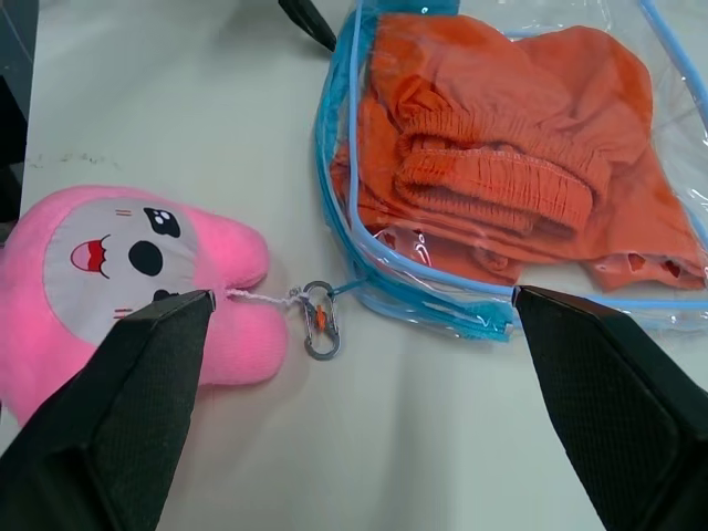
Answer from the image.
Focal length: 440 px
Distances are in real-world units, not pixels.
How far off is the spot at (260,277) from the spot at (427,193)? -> 8.2 cm.
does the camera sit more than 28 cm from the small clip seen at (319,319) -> No.
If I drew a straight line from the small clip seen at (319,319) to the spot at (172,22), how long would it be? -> 29.9 cm.
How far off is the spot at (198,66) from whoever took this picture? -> 31.3 cm.
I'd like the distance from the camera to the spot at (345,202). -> 18.9 cm.
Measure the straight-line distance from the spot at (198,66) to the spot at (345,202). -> 20.0 cm.
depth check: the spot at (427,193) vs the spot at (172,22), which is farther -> The spot at (172,22).
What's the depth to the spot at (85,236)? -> 13.8 cm.
